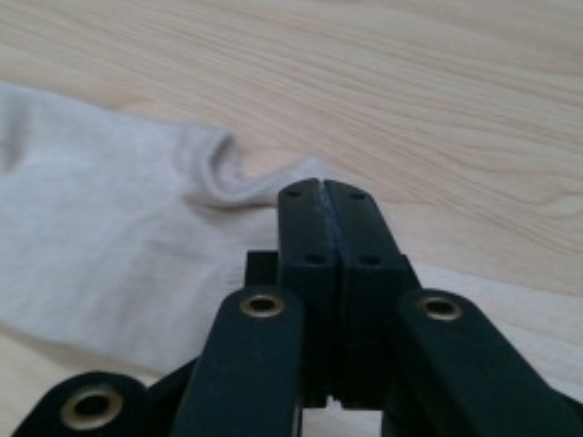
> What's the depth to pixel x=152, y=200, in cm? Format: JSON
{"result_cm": 16.6}
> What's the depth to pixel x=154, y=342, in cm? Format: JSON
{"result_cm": 14.0}
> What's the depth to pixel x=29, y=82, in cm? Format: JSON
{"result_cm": 19.4}
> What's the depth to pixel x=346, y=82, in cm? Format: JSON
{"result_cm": 20.1}
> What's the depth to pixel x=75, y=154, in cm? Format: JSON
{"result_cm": 17.5}
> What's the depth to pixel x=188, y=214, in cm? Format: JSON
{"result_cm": 16.3}
